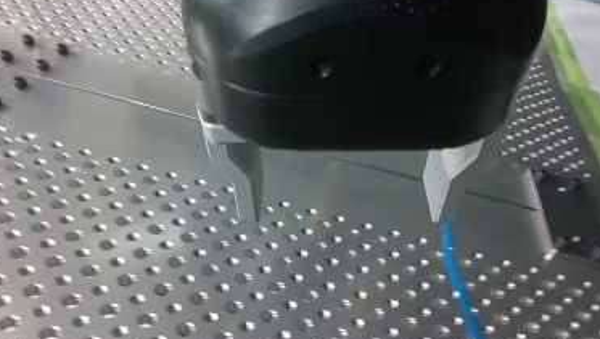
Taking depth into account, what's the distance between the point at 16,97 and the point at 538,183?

16.4 inches

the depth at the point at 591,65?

26.3 inches

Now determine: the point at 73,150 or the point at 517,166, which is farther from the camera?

the point at 517,166

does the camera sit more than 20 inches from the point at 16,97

no

